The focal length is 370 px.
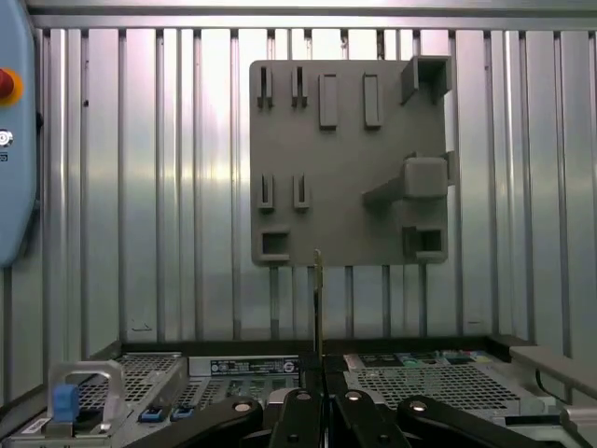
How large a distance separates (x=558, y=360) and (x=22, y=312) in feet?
1.654

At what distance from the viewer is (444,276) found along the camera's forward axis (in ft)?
1.296

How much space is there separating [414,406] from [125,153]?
37.8cm

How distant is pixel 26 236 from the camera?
37.1 cm

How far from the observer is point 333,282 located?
39.1 cm

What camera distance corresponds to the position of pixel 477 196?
1.309 ft

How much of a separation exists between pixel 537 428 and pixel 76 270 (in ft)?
1.387

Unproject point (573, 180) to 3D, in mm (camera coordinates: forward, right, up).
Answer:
(403, 305, 54)

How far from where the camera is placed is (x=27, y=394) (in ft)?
0.795

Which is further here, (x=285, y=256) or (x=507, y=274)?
(x=507, y=274)

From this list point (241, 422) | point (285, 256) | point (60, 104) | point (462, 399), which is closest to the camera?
point (241, 422)

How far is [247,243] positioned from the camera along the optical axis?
390 millimetres

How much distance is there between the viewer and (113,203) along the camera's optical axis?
1.269 feet

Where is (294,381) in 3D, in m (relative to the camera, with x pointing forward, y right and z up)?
(0.358, -0.003, -0.147)

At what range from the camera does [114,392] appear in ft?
0.807

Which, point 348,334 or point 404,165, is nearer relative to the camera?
point 404,165

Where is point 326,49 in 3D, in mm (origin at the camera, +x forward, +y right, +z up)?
(399, 32, 195)

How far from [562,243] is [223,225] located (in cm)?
36.8

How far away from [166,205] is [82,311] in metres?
0.140

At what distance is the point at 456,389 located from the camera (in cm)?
28.1

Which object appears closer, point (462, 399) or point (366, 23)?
point (462, 399)

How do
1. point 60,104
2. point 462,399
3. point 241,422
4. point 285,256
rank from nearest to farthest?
point 241,422 < point 462,399 < point 285,256 < point 60,104

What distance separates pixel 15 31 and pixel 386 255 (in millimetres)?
430
